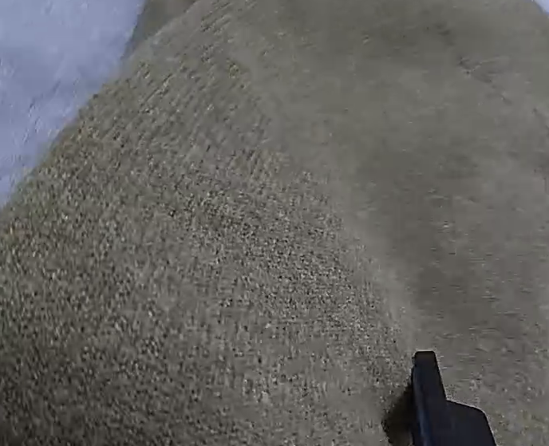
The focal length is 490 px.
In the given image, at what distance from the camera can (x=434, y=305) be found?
12.6 cm

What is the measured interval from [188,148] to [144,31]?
0.05m

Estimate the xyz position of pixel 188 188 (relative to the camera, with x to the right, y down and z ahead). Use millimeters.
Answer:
(-18, -7, 102)

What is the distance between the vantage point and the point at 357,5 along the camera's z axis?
0.14 meters

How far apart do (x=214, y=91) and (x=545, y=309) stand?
0.12 meters

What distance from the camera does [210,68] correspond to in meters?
0.11

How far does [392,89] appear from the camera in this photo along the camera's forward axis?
144 millimetres

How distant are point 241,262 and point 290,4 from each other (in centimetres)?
7.5

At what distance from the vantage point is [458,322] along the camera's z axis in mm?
127

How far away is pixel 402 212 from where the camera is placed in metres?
0.13

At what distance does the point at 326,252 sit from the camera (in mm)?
113

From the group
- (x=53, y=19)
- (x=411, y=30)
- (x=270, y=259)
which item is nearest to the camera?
(x=270, y=259)

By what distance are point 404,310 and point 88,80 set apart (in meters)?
0.10

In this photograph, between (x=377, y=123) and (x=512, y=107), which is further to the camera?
(x=512, y=107)

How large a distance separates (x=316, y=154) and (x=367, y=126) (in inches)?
0.89

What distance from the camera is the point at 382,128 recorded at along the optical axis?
138 millimetres

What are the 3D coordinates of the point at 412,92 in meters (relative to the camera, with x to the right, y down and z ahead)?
(0.043, -0.042, 0.148)

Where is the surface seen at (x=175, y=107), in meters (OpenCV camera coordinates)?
(-0.022, -0.025, 0.106)

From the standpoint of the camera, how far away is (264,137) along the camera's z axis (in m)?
0.12

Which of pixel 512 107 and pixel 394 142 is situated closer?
pixel 394 142

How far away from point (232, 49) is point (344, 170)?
42 mm

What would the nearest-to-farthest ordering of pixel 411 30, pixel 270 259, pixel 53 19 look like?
pixel 270 259, pixel 53 19, pixel 411 30

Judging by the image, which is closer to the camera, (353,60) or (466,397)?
(466,397)
